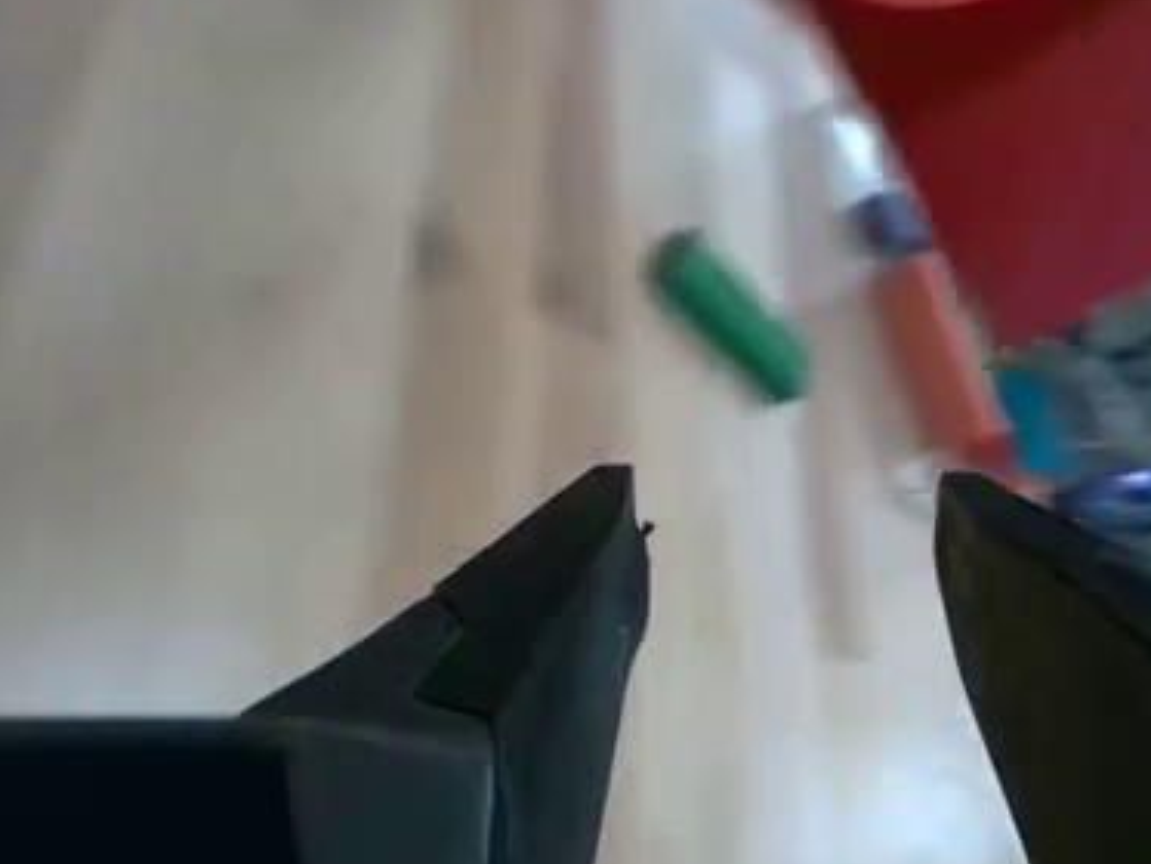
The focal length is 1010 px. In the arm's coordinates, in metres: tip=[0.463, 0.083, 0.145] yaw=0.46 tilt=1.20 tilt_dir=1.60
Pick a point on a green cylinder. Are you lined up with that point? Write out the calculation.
Green cylinder: at (708, 297)
Spot straight below the gripper: (198, 751)
Error right in the picture ≈ 0.124 m
Error up in the picture ≈ 0.176 m
Picture right, in the arm's axes = (cos(yaw), sin(yaw)) = (cos(0.46), sin(0.46)) = (0.896, 0.444)
Picture up, in the arm's axes = (-sin(yaw), cos(yaw)) = (-0.444, 0.896)
Move = error right · picture right + error up · picture up = 0.124 · (0.896, 0.444) + 0.176 · (-0.444, 0.896) = (0.033, 0.213) m
New position = tip + move = (0.463, 0.083) + (0.033, 0.213) = (0.496, 0.296) m
Distance to move = √(0.033² + 0.213²) = 0.216 m
Lined up (within 0.02 m)? 0.216 ≥ 0.02, so no
